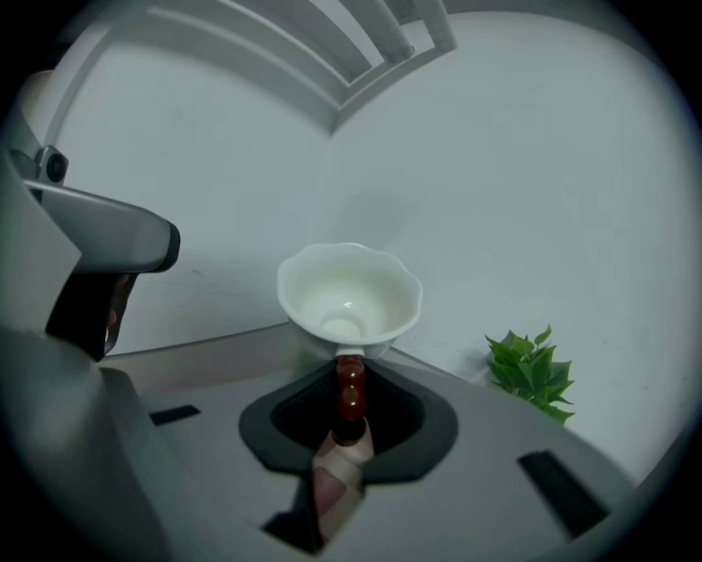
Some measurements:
Distance of the spot at (351, 329) from the lens in mm? Leave out the unit.

135

Which one's further back, the spot at (363, 284) or the spot at (416, 260)?

spot at (416, 260)

Give me the range from the camera to the spot at (464, 144). (in mm) Leave out the unit.

319

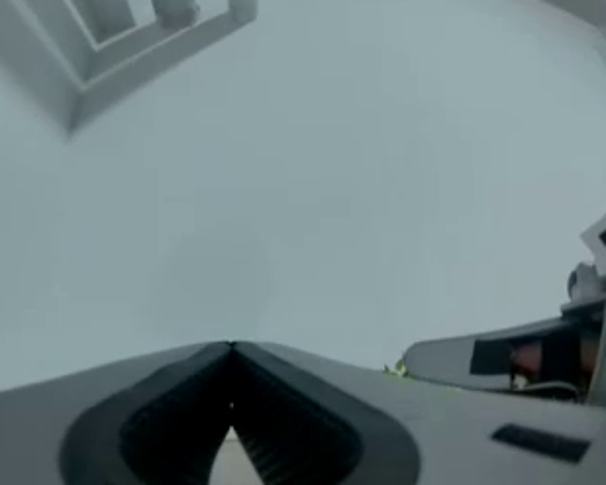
Distance of the spot at (403, 142) from the lens in mm? Leave out the unit.

773

Give me the range from the camera to the spot at (301, 91). (in mm) Leave out the unit.

758

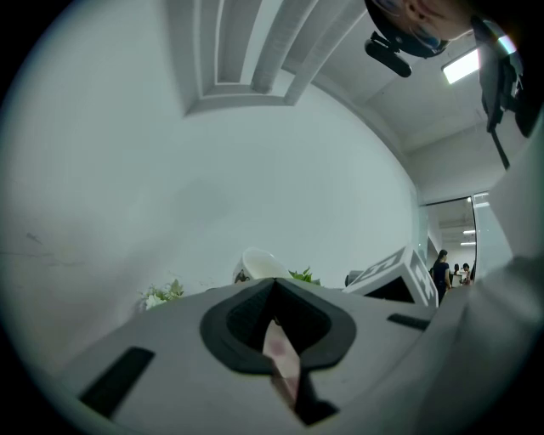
Distance of the spot at (211, 113) from the lens in mm? Leave out the unit.

548

Give me the range from the camera to the spot at (337, 183). (in mm) Leave out the unit.

746

